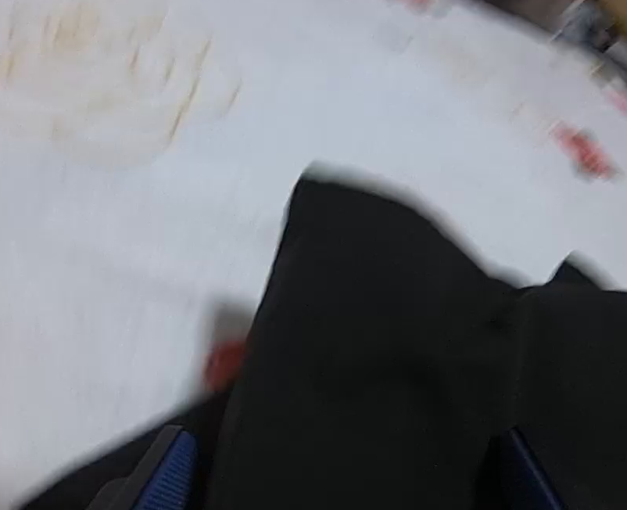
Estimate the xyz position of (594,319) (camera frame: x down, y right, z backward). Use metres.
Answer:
(0.022, 0.101, -0.151)

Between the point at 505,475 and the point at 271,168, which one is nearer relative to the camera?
the point at 505,475

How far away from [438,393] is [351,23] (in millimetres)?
419

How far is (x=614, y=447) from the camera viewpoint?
0.12 metres

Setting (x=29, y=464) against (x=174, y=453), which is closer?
(x=174, y=453)

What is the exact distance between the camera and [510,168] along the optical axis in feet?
1.22

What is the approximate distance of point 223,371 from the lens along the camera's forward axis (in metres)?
0.18

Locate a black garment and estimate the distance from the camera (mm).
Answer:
[392, 360], 113 mm

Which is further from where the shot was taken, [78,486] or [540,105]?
[540,105]

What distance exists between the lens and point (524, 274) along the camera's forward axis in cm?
28.8

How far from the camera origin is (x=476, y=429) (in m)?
0.11

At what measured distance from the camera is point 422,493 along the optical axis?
94 millimetres

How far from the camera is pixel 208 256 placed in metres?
0.21

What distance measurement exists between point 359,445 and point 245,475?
1.01 inches

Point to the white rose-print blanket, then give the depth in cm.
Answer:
[1,204], 17.8 cm

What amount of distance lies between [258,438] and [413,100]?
338mm

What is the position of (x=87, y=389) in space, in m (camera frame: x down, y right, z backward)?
(0.045, -0.081, -0.152)

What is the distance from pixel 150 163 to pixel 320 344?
15.7cm

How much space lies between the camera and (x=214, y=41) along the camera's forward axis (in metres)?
0.32
